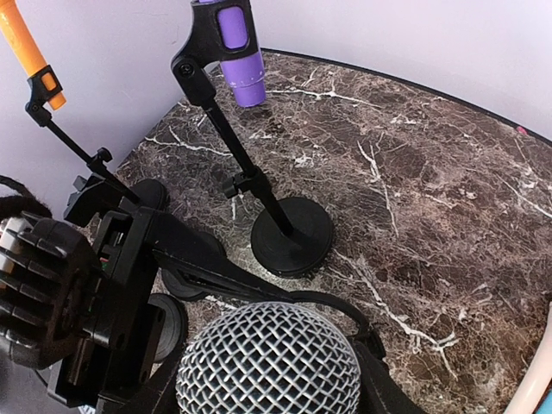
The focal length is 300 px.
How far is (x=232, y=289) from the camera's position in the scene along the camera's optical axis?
0.139 m

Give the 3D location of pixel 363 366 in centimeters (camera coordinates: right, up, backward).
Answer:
(2.6, -4.4, -7.0)

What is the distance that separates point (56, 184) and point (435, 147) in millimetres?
775

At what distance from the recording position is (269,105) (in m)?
0.556

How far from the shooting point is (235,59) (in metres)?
0.184

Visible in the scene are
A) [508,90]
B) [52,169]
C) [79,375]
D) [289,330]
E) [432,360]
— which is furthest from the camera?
[52,169]

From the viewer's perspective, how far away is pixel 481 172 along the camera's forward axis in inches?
13.85

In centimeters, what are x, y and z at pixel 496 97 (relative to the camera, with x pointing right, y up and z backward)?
(39.1, 18.9, -37.7)

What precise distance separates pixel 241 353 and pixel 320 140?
445 millimetres

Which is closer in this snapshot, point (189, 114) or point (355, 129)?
point (355, 129)

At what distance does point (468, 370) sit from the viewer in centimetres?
24.8

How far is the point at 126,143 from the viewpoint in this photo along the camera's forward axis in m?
0.676

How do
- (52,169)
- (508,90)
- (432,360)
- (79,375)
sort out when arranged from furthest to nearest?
(52,169) > (508,90) > (432,360) > (79,375)

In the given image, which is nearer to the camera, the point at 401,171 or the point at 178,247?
the point at 178,247

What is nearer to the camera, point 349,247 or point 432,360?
point 432,360

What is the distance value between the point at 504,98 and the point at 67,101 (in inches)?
33.60

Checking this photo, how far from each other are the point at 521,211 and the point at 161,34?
802 mm

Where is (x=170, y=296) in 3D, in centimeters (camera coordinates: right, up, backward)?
(-14.7, -13.3, -41.4)

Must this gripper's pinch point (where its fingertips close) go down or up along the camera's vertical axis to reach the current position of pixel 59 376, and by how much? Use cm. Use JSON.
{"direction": "down", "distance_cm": 2.6}

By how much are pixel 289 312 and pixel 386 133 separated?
434mm

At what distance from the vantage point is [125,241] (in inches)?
5.06

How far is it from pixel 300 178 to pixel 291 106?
16.8 centimetres

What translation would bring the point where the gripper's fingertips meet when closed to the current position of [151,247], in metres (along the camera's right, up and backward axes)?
(-0.055, 0.033, -0.037)

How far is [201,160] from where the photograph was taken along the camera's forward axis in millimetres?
541

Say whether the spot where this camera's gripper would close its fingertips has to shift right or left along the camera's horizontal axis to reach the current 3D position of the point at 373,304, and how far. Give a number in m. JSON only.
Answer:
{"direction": "right", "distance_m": 0.127}

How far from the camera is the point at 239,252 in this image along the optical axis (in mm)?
423

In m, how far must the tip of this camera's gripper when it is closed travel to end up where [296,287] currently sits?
0.283
